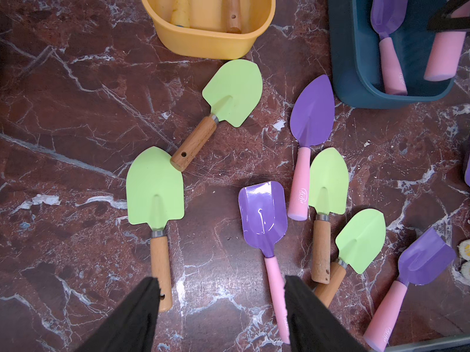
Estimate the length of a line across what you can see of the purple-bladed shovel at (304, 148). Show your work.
Physical size ≈ 21.4 cm
Edge pixels: (289, 217), (322, 75)
Apparent size = √((322 - 289)² + (217 - 75)²) = 146 px
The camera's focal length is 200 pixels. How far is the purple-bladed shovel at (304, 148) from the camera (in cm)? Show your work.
Distance from the camera = focal length · physical size / apparent size = 200 · 21.4 / 146 = 29.3 cm
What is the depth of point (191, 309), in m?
0.272
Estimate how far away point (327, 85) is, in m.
0.310
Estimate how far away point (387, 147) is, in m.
0.341
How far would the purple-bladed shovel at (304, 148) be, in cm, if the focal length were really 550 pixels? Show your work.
Distance from the camera = focal length · physical size / apparent size = 550 · 21.4 / 146 = 80.6 cm
